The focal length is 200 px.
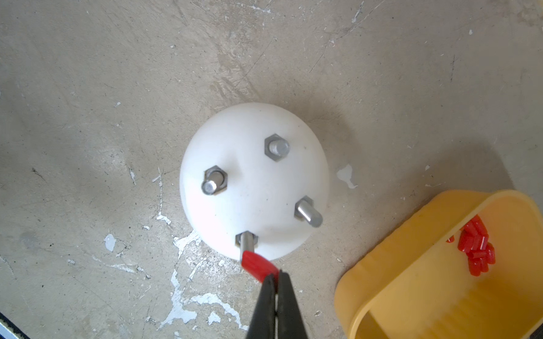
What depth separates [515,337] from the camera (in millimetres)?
225

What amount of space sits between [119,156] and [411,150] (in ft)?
1.106

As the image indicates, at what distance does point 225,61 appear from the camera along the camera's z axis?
0.716ft

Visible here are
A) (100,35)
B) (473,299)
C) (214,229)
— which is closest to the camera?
(214,229)

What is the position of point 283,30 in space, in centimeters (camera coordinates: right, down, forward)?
(1.3, -14.0, 22.3)

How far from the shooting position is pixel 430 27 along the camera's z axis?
0.246 m

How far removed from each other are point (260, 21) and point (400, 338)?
41.2cm

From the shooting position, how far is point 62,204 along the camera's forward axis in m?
0.212

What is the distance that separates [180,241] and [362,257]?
0.224m

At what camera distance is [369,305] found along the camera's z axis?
0.635ft

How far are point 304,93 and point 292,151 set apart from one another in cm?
12.4

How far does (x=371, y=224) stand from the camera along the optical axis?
10.21 inches

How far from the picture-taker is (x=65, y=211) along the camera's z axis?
0.213 m

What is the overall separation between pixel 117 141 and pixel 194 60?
0.365 ft

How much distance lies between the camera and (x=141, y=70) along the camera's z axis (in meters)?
0.209

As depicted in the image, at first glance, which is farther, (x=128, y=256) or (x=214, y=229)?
(x=128, y=256)

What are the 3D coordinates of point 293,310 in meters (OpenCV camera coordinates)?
(0.008, 0.046, 0.072)

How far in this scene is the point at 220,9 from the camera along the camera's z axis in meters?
0.213

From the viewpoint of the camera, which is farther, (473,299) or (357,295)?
(473,299)

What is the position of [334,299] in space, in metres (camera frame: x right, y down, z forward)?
(0.078, 0.149, 0.250)

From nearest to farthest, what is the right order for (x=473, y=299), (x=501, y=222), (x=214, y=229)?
1. (x=214, y=229)
2. (x=501, y=222)
3. (x=473, y=299)

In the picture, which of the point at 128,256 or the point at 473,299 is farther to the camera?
the point at 473,299

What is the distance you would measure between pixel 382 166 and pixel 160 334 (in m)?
0.324
